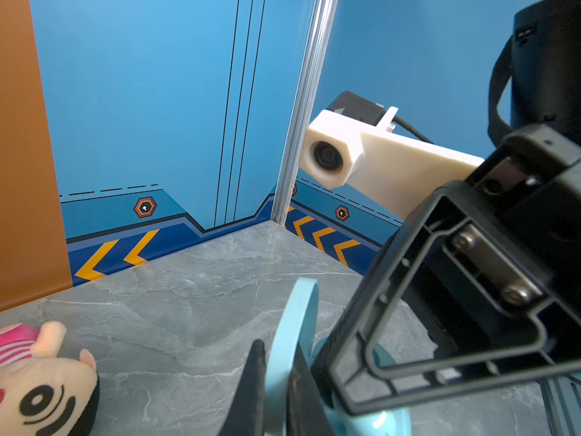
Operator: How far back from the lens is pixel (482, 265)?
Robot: about 9.4 centimetres
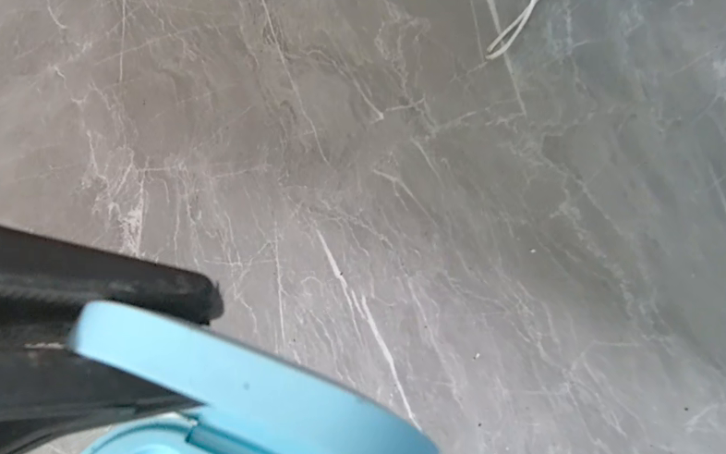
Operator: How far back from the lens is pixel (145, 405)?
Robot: about 8.7 centimetres
